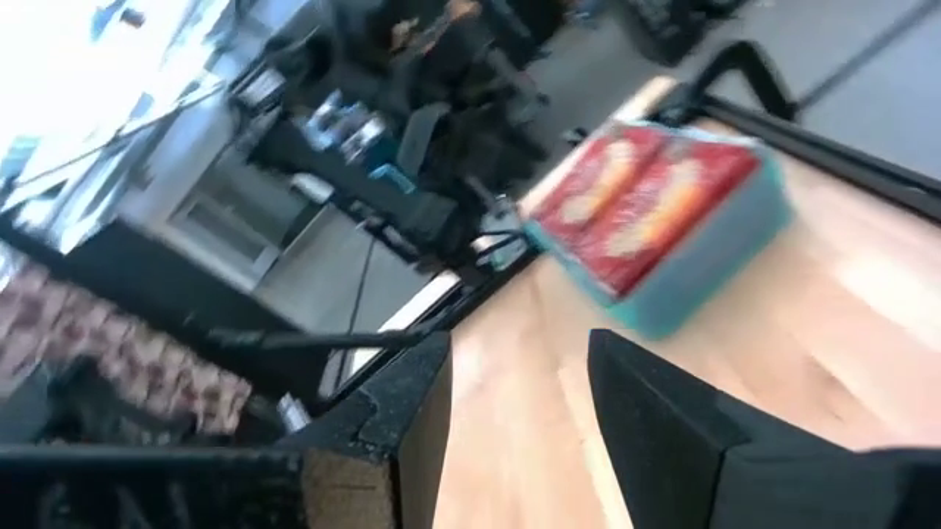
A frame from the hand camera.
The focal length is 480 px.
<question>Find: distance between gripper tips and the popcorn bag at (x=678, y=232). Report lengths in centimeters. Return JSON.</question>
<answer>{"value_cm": 32}</answer>
